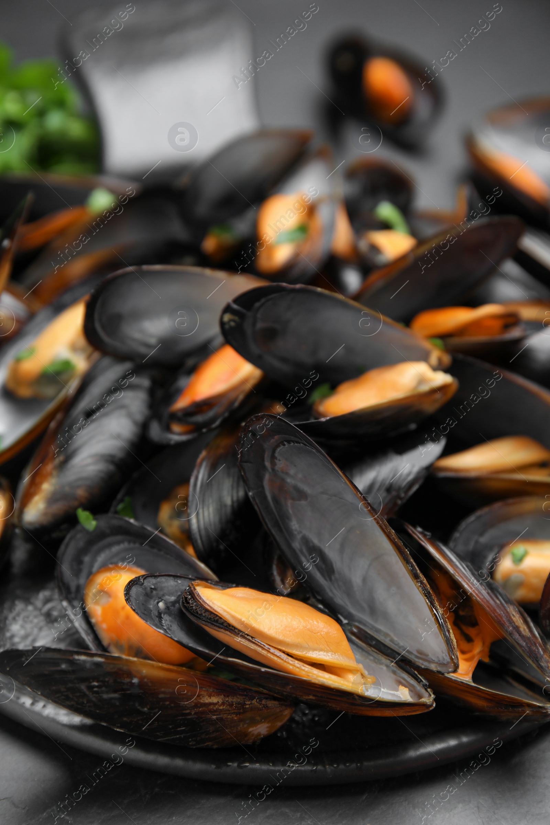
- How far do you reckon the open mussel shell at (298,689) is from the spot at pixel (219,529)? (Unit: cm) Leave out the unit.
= 4.5
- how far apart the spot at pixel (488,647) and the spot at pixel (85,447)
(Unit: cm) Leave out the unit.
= 10.4
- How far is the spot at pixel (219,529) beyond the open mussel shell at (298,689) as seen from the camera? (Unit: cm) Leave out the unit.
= 3.3
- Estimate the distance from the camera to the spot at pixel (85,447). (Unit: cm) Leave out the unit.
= 19.6
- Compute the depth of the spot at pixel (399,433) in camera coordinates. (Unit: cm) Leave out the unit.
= 19.3
